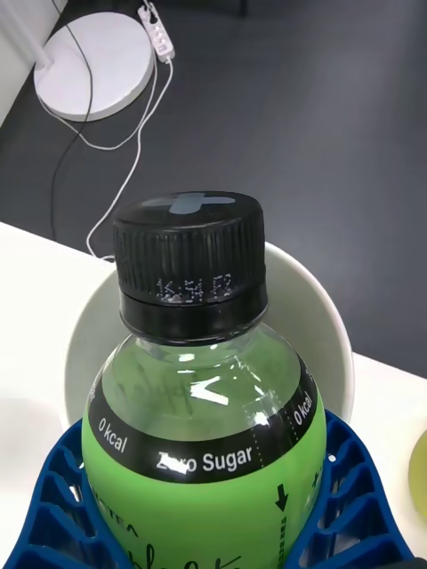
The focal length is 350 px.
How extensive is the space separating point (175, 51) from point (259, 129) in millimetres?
581

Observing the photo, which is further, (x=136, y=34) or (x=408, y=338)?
(x=136, y=34)

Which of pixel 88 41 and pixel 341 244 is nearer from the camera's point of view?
pixel 341 244

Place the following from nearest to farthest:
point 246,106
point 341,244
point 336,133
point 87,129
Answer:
point 341,244
point 336,133
point 246,106
point 87,129

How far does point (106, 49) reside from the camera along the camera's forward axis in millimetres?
1542

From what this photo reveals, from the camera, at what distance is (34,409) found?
0.489 meters

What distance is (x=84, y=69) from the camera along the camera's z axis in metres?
1.535

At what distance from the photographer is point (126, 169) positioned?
4.635 ft

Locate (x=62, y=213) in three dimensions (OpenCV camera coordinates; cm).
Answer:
(-59.7, -29.8, 141.1)

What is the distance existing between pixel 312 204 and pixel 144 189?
64.2cm

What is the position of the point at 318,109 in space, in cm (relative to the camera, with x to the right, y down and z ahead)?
(42.0, -69.3, 135.3)

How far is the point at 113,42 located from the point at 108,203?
2.556ft

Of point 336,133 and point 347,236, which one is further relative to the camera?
point 336,133

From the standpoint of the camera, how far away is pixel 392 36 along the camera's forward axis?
139.1 centimetres

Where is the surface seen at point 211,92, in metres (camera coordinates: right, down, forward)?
(0.004, -0.813, 1.450)

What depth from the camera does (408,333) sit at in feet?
3.581

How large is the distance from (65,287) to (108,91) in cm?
129.0

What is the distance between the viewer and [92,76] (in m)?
1.515

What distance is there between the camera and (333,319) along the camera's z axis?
9.31 inches

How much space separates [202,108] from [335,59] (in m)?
0.575

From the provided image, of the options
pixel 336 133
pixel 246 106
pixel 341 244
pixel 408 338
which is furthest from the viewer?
pixel 246 106

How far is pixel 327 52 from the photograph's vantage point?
1.418 meters

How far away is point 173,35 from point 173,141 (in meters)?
0.576
